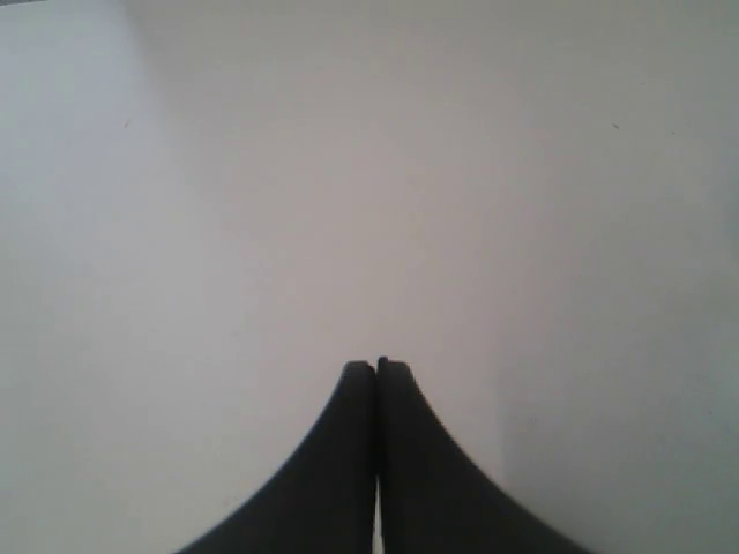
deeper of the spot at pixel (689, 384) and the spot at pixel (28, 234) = The spot at pixel (28, 234)
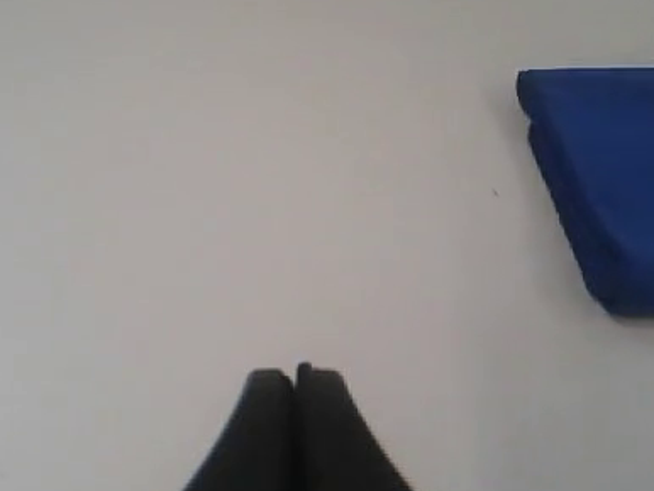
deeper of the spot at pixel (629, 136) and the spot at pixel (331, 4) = The spot at pixel (331, 4)
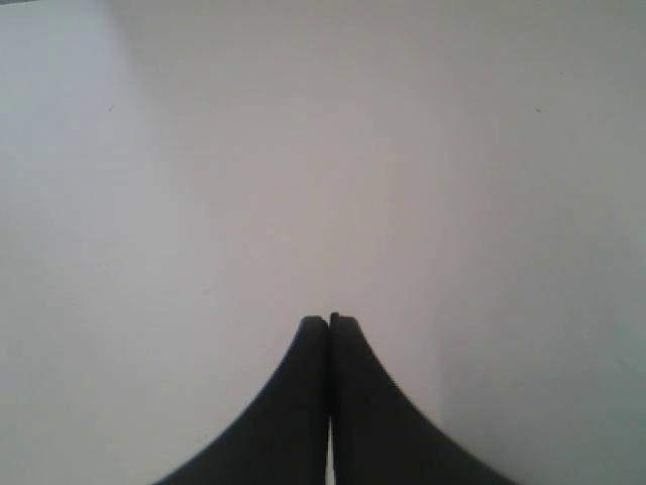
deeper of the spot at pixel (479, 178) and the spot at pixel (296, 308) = The spot at pixel (479, 178)
